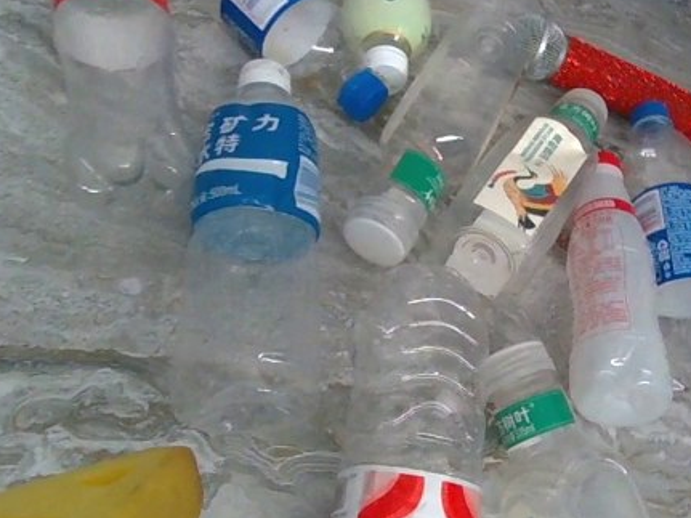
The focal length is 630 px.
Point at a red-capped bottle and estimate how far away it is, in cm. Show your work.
Pixel: (616, 307)
Opposite edges: (570, 290), (655, 288)
Size in pixels = √((655 - 570)² + (290 - 288)²) = 85 px
Physical size ≈ 5.0 cm
Depth = focal length · physical size / size in pixels = 630 · 5.0 / 85 = 37.1 cm
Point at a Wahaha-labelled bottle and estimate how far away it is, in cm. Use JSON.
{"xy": [406, 453], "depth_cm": 26.6}
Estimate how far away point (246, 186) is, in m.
0.303
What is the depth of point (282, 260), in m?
0.359
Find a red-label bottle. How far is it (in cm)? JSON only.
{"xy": [109, 12], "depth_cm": 33.8}
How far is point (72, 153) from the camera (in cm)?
33.9
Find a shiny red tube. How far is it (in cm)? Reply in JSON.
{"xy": [645, 92], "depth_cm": 51.0}
